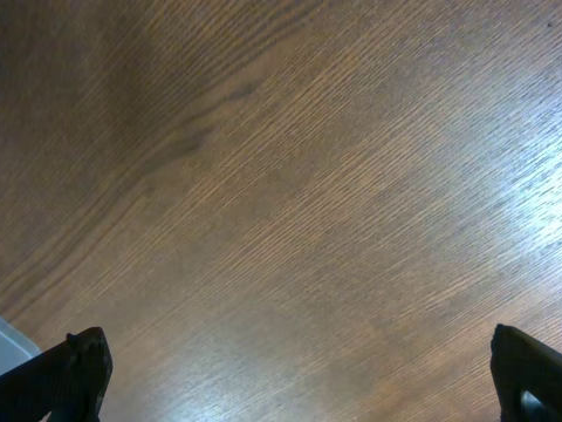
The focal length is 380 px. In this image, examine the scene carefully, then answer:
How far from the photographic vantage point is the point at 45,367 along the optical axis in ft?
0.251

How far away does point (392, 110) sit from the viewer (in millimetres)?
219

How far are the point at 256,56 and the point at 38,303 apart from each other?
9.92 inches

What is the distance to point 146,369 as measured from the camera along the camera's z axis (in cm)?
31.0

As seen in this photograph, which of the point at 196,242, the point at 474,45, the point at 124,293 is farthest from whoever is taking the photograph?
the point at 124,293

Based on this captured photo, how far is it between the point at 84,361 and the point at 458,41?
0.728 feet

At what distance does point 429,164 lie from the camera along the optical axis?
0.227 m

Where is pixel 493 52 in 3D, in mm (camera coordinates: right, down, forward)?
(116, -87, 202)

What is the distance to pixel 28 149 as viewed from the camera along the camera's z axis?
0.257 metres

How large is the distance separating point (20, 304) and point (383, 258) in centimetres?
28.1

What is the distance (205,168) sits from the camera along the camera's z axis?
245 mm

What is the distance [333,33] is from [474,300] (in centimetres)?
19.4

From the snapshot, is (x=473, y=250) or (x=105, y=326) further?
(x=105, y=326)

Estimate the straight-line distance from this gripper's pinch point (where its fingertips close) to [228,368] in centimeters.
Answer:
22.6

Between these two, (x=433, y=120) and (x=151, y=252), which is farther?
(x=151, y=252)

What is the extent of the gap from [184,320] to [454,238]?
20.1cm

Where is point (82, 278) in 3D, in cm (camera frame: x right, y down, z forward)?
(-14.8, 5.0, 28.7)

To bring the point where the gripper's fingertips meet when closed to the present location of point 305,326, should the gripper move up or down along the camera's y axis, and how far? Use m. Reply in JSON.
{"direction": "down", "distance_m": 0.049}

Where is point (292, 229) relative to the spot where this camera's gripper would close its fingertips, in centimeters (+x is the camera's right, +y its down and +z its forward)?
(0.5, -2.3, 15.7)

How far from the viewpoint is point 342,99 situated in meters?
0.220

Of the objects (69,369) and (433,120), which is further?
(433,120)

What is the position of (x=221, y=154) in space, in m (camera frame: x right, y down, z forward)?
(-0.037, -0.036, 0.241)

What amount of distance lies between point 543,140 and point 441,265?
0.314 feet

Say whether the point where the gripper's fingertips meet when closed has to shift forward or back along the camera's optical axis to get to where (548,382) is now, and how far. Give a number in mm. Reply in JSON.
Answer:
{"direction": "back", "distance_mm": 27}

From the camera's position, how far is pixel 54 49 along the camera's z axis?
0.232 m

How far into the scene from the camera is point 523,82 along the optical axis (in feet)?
0.672

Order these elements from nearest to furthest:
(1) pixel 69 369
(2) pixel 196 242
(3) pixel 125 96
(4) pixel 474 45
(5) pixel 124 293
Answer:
(1) pixel 69 369, (4) pixel 474 45, (3) pixel 125 96, (2) pixel 196 242, (5) pixel 124 293
